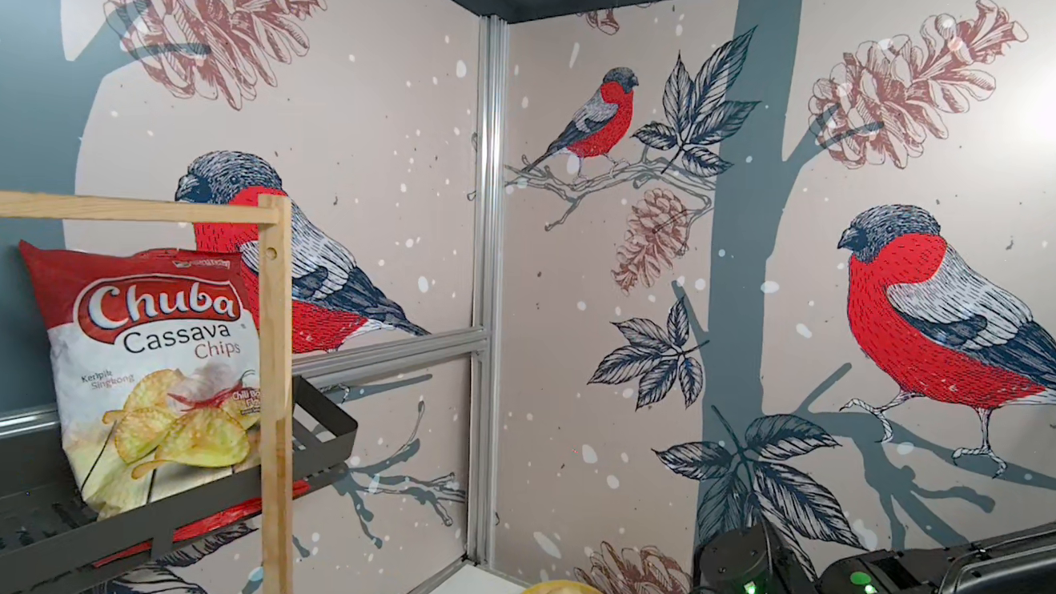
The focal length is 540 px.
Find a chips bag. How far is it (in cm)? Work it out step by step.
Position in the image: (149, 321)
Edge pixels: (133, 256), (183, 489)
Size in pixels = √((183 − 133)² + (489 − 256)²) = 238 px
Physical size ≈ 22.0 cm
Distance = focal length × physical size / size in pixels = 540 × 22.0 / 238 = 49.9 cm
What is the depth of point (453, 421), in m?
1.04
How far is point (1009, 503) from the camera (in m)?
0.69
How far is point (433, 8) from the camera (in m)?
0.84
